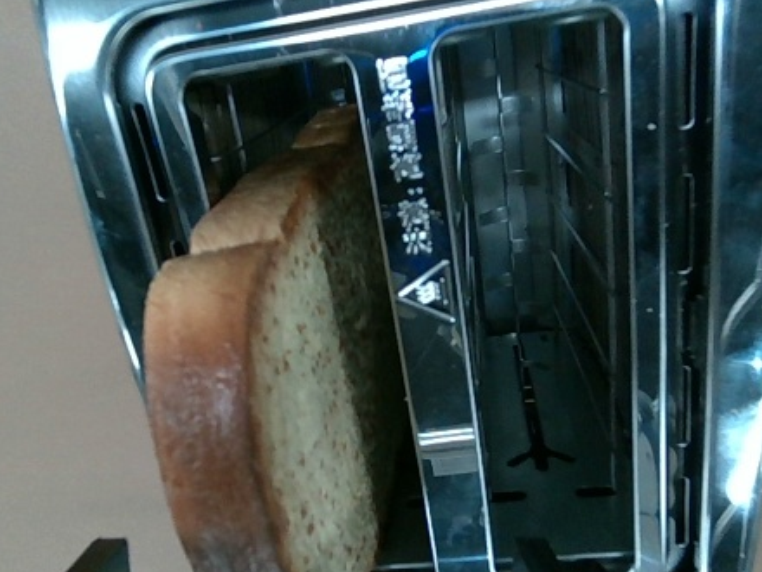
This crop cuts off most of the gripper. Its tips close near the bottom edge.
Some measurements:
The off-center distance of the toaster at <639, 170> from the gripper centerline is 7 cm right.
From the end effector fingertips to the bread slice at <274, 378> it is 6 cm.
